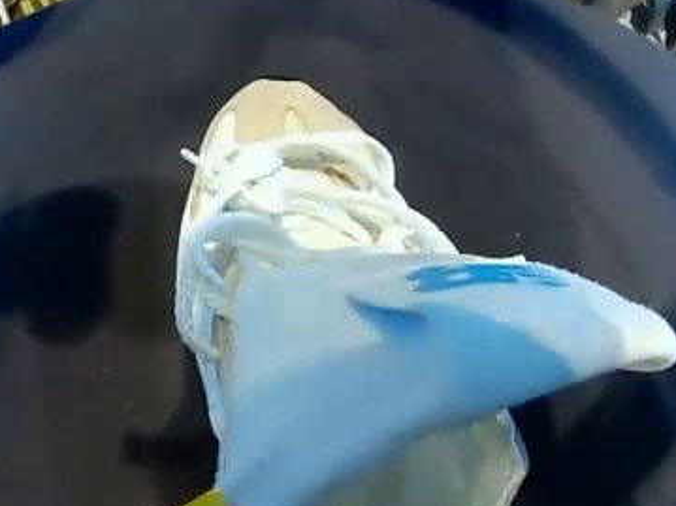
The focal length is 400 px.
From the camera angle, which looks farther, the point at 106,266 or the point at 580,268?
the point at 580,268

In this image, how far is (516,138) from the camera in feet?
0.811

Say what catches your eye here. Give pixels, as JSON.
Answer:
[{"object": "shoe", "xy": [281, 181]}, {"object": "tongue", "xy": [405, 371]}]

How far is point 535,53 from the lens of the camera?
27.9 centimetres

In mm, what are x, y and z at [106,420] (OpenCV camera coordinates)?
(-122, 87, 171)

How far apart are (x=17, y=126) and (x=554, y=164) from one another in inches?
14.99

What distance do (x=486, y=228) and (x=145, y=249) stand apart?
0.193m

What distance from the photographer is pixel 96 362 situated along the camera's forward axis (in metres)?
0.179

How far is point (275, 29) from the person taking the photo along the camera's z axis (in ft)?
0.823

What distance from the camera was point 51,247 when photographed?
7.62 inches

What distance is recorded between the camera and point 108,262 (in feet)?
0.639

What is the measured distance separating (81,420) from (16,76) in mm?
284

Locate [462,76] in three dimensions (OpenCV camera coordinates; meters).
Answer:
(0.093, -0.128, 0.256)

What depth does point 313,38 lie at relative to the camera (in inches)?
9.88

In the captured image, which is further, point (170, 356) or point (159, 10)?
point (159, 10)

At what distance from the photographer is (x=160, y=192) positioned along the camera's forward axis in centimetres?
20.9

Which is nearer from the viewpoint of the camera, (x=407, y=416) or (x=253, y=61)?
(x=407, y=416)

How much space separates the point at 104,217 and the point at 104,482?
15.4 centimetres
